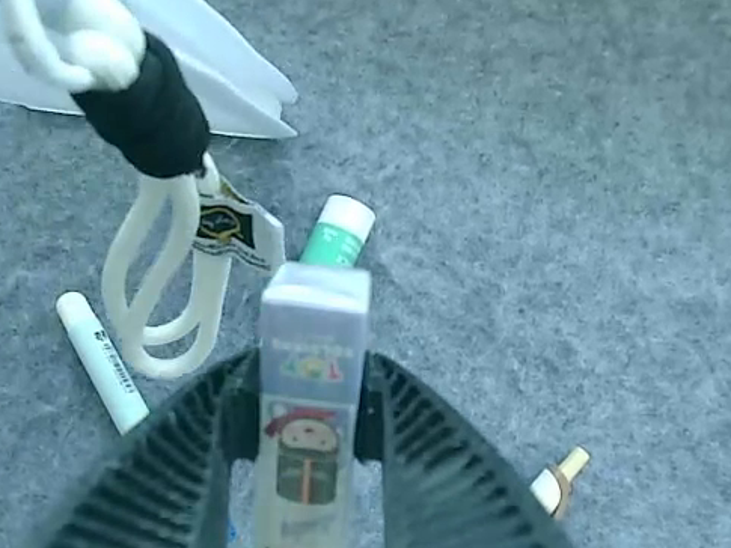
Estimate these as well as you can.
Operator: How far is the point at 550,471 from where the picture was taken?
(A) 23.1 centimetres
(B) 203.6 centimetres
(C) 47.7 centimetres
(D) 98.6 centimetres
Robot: (A)
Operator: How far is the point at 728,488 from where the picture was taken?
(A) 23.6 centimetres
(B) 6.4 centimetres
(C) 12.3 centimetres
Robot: (A)
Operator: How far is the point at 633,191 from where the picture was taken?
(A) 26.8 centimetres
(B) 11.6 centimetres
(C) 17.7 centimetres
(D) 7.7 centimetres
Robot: (A)
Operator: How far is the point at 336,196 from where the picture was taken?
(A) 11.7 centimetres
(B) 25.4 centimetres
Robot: (B)
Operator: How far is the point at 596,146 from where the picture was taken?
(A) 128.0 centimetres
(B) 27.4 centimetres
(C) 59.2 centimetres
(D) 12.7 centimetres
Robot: (B)
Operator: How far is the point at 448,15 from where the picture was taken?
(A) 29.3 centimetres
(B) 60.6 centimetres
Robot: (A)
